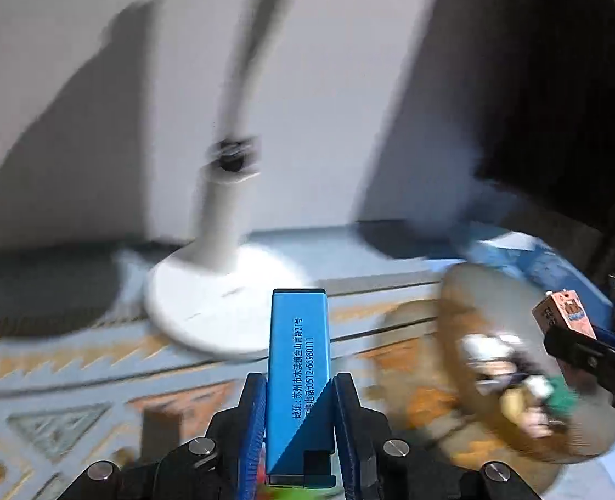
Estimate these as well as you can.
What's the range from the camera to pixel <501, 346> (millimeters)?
338 mm.
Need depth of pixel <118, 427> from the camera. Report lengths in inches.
That's 6.9 in.
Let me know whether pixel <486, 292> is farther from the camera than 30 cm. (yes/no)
Yes
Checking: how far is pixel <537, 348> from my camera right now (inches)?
I'd estimate 14.4 in.
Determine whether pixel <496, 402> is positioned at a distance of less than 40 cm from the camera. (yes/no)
Yes
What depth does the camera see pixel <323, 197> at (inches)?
Looks like 16.9 in.
